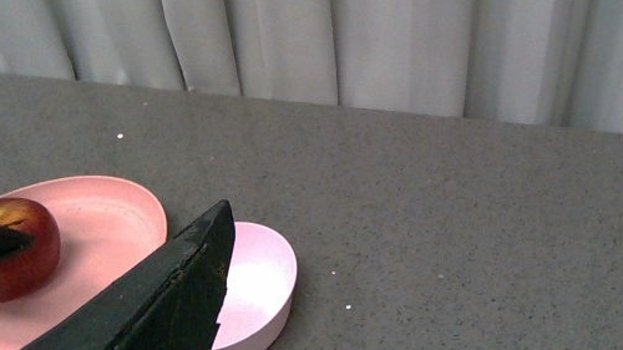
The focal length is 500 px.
How far is the bowl at (263, 270) from the end of the gripper fingers? Answer in millimeters. Roughly is fine.
374 millimeters
